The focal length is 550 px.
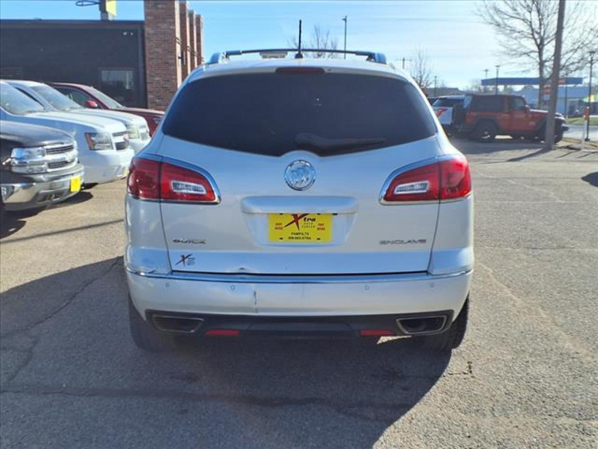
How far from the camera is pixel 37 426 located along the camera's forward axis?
113 inches

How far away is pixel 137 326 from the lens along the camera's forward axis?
347cm

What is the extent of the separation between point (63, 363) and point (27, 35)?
2023cm

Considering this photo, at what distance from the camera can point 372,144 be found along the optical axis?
285 centimetres

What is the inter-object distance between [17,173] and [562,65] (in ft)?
102

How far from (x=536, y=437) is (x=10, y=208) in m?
5.73

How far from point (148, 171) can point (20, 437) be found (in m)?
1.49

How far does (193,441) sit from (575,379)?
7.47ft

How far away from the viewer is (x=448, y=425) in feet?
9.41

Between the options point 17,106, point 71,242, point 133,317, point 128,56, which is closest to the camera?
point 133,317

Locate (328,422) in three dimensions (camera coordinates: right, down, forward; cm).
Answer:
(16, 104, 291)

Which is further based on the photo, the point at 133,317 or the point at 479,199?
the point at 479,199

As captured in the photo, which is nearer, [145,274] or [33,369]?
[145,274]

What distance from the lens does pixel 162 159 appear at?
2.86 m

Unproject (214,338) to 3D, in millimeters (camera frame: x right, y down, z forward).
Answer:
(-588, 793, 3834)

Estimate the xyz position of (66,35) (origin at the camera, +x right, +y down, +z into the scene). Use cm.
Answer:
(-854, -694, 2020)

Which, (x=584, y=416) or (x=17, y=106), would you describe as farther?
(x=17, y=106)

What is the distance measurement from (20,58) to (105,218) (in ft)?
52.1

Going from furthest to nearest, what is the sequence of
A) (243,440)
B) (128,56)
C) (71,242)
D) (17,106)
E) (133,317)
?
(128,56) > (17,106) > (71,242) > (133,317) > (243,440)

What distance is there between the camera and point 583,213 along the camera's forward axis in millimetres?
8219

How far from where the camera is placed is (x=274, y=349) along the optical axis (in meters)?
3.78

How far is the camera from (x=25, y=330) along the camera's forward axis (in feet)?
13.3

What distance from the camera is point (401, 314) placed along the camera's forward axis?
9.33ft
